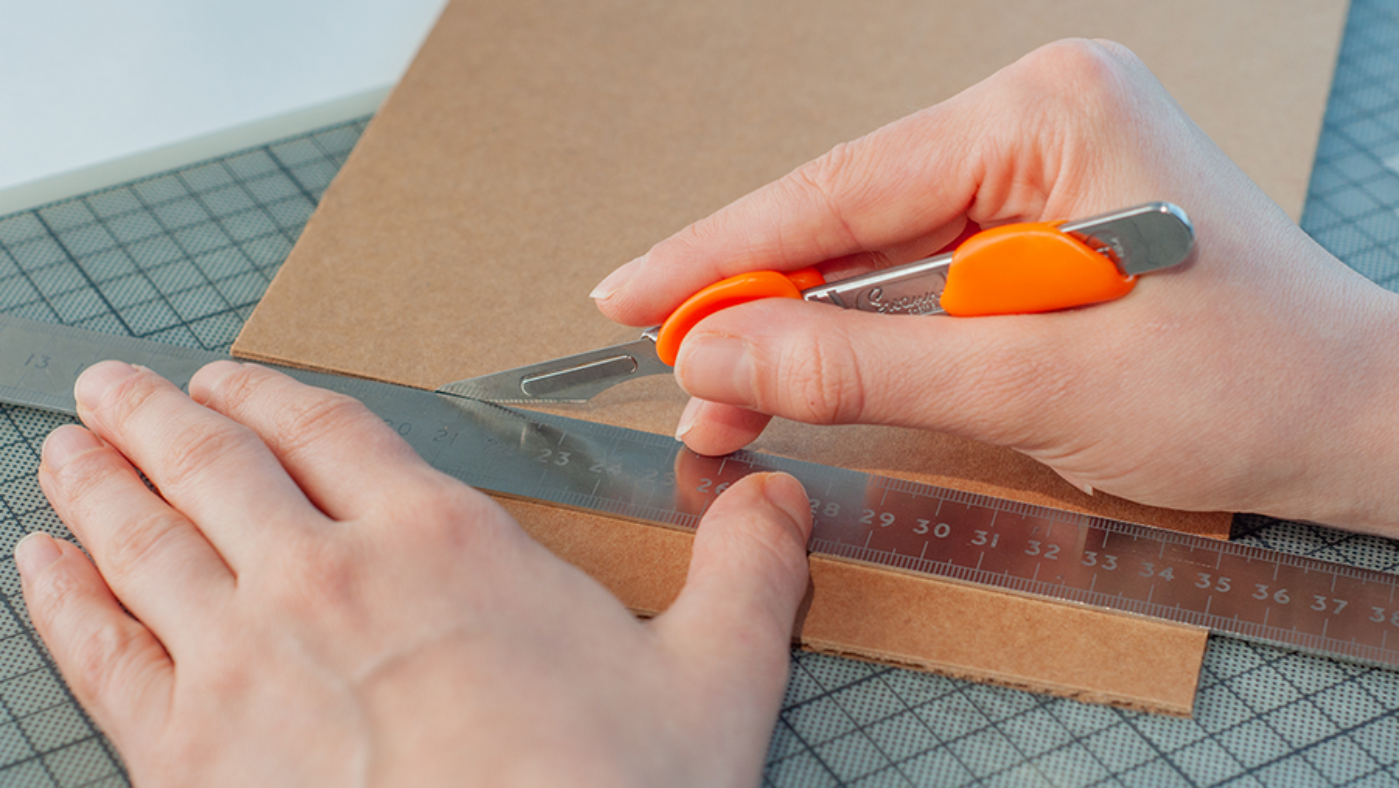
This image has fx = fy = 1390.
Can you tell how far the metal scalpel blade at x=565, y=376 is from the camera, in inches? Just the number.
10.5
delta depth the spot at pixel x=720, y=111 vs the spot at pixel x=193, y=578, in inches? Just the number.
5.2
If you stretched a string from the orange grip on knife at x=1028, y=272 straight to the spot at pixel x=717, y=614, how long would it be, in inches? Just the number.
2.8
